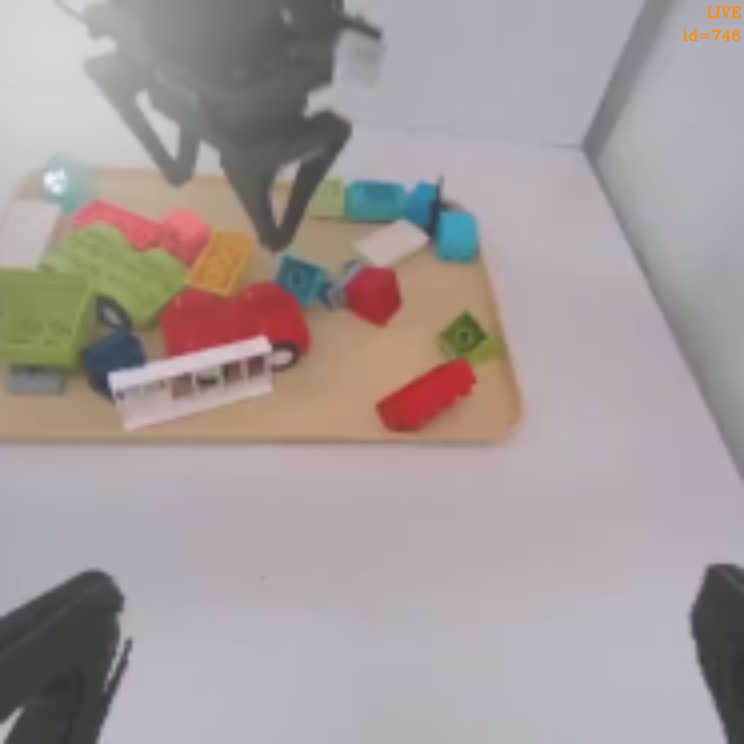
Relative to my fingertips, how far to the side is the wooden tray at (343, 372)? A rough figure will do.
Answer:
5 cm to the left
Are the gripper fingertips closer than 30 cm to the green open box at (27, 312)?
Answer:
nope
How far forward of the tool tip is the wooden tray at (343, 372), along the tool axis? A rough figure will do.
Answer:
33 cm
